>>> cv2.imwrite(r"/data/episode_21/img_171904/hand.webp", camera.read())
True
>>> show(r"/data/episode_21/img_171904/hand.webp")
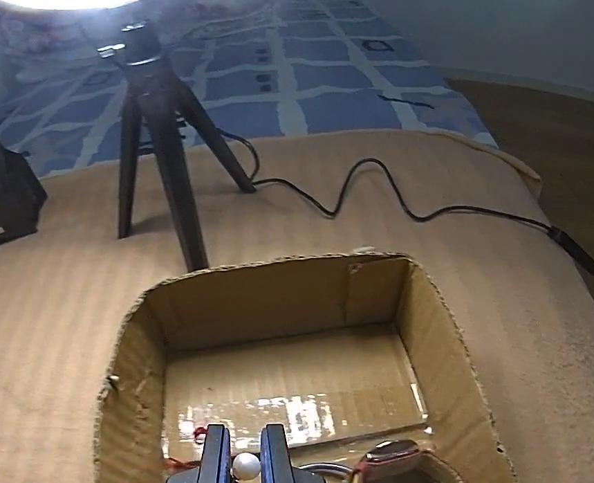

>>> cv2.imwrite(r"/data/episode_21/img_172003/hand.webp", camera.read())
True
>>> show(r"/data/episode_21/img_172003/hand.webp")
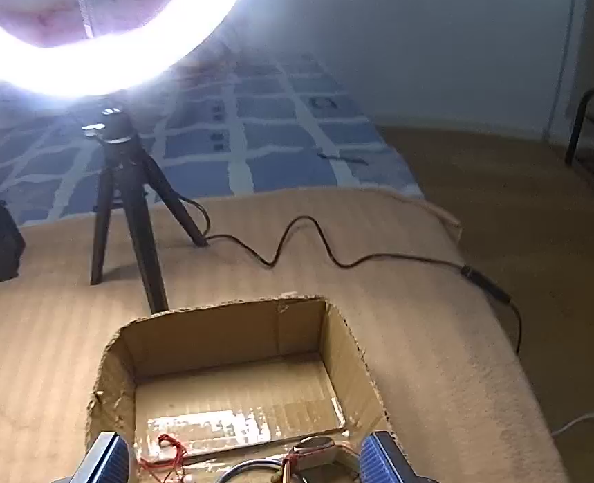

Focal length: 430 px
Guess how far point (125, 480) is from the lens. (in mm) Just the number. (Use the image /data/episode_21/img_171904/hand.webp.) 165
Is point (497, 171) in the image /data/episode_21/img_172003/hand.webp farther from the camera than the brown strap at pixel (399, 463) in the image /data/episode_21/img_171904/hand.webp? Yep.
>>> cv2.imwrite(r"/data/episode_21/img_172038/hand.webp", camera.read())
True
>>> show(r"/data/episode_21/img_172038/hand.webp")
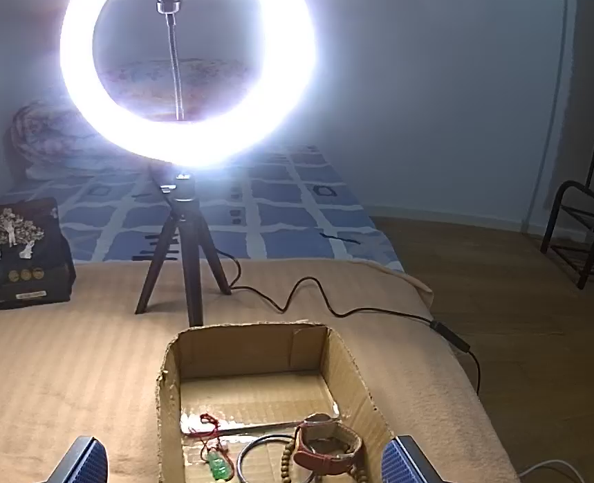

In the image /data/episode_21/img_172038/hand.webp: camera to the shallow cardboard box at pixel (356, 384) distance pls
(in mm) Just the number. 366
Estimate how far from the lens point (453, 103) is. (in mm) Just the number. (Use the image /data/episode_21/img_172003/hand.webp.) 1650
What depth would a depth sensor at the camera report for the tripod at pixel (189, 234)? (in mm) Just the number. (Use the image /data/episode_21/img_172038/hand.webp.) 470
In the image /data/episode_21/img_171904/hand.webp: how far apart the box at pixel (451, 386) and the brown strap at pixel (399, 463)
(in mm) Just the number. 47
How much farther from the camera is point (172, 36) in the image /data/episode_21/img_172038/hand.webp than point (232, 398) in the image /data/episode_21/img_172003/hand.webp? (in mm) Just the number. 86
